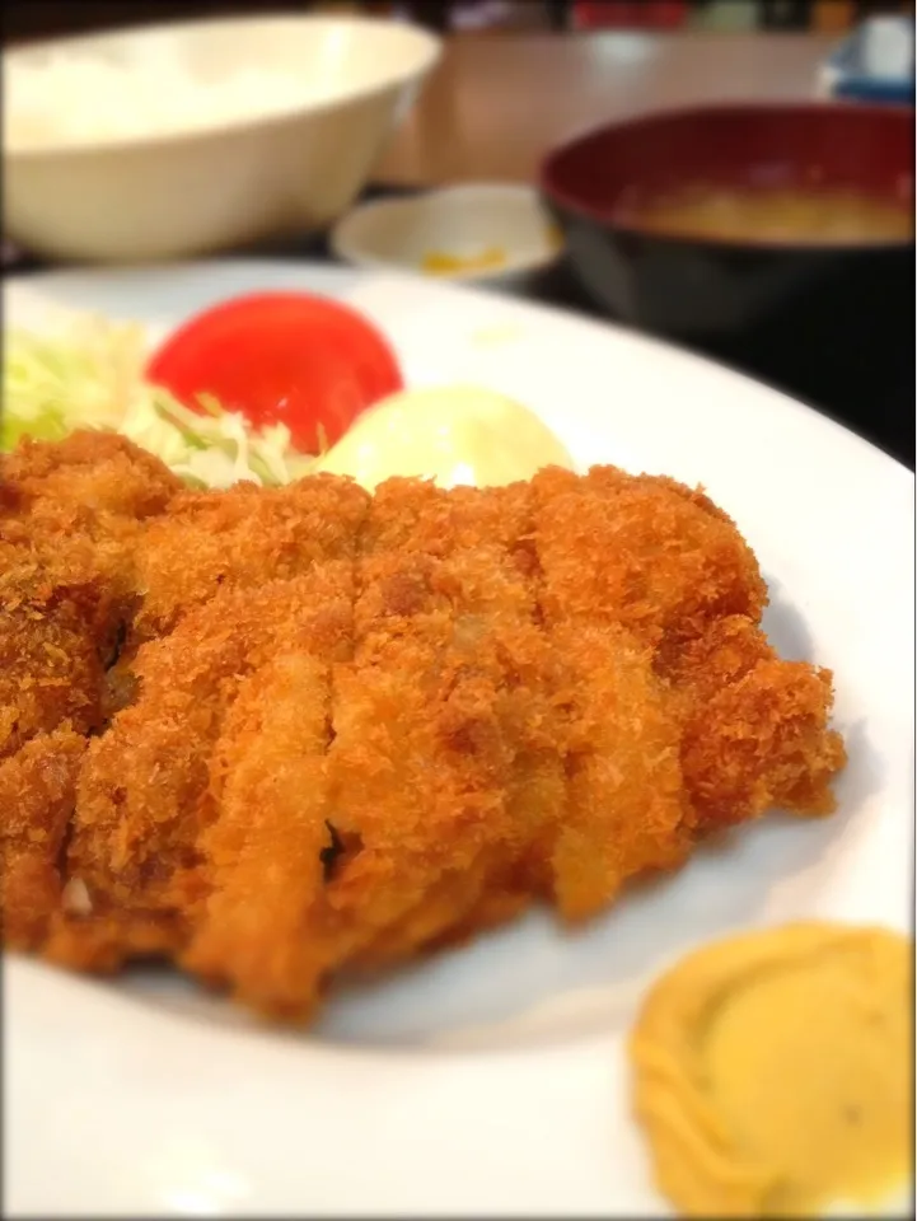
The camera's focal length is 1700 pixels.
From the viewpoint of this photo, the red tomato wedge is 44.3 centimeters away.
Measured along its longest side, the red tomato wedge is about 6.4 centimeters.
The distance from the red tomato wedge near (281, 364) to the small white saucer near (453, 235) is 11.9 centimeters.
